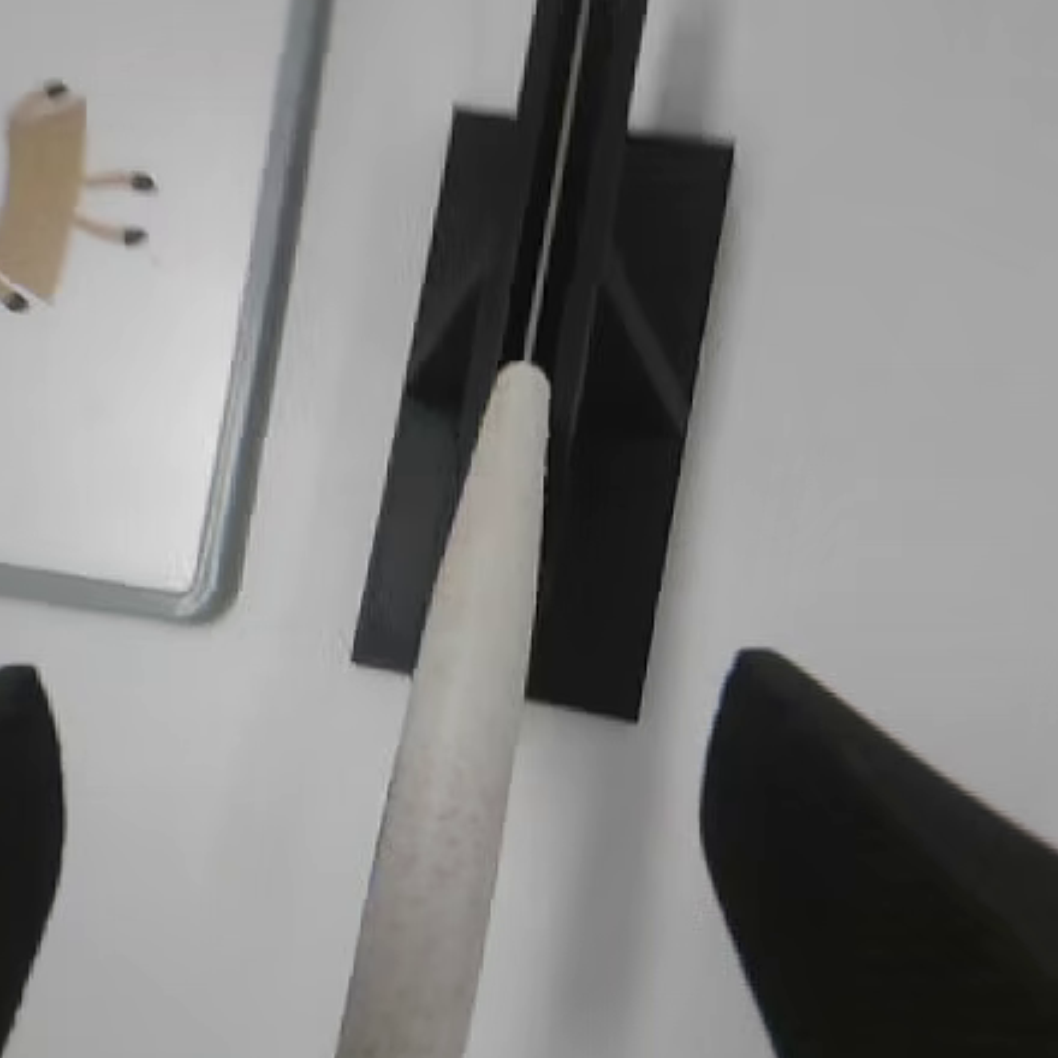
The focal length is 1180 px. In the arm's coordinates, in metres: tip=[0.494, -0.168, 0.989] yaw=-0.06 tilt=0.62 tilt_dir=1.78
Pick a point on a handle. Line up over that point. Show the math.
Handle: at (455, 797)
Going straight down, the gripper lands at: (453, 740)
Gap right in the picture ≈ -0.001 m
Gap up in the picture ≈ -0.008 m
Picture right, in the arm's axes = (cos(yaw), sin(yaw)) = (cos(-0.06), sin(-0.06)) = (0.998, -0.060)
Picture up, in the arm's axes = (-sin(yaw), cos(yaw)) = (0.060, 0.998)
Move = gap right · picture right + gap up · picture up = -0.001 · (0.998, -0.060) + (-0.008) · (0.060, 0.998) = (-0.001, -0.008) m
Target = tip + move = (0.494, -0.168) + (-0.001, -0.008) = (0.493, -0.176) m
Distance to move = √((-0.001)² + (-0.008)²) = 0.008 m
Lined up before the move (within 0.02 m)? 0.008 < 0.02, so yes
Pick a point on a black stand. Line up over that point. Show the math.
Black stand: at (636, 337)
Going straight down, the gripper lands at: (453, 740)
Gap right in the picture ≈ 0.033 m
Gap up in the picture ≈ 0.084 m
Picture right, in the arm's axes = (cos(yaw), sin(yaw)) = (cos(-0.06), sin(-0.06)) = (0.998, -0.060)
Picture up, in the arm's axes = (-sin(yaw), cos(yaw)) = (0.060, 0.998)
Move = gap right · picture right + gap up · picture up = 0.033 · (0.998, -0.060) + 0.084 · (0.060, 0.998) = (0.038, 0.082) m
Target = tip + move = (0.494, -0.168) + (0.038, 0.082) = (0.532, -0.086) m
Distance to move = √(0.038² + 0.082²) = 0.090 m
Lined up before the move (within 0.02 m)? 0.090 ≥ 0.02, so no
